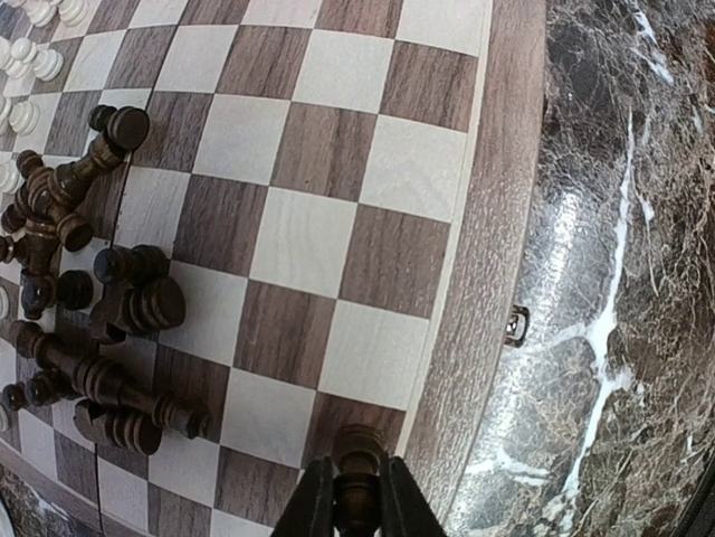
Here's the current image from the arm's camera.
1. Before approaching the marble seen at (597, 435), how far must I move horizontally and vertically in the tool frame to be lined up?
4.2 inches to the right / 1.3 inches down
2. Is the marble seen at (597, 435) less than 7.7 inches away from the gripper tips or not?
yep
